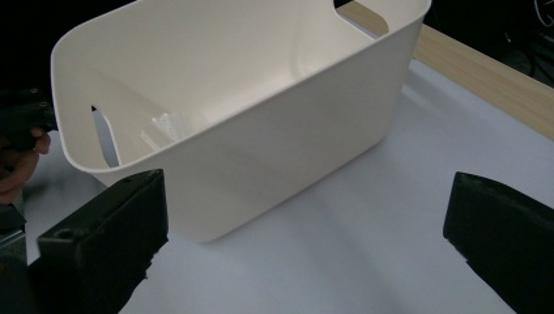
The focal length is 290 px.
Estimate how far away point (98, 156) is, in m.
0.187
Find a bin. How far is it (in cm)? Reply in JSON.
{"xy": [248, 123], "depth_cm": 16.7}
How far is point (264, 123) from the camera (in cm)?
17.5
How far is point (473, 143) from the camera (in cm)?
28.3
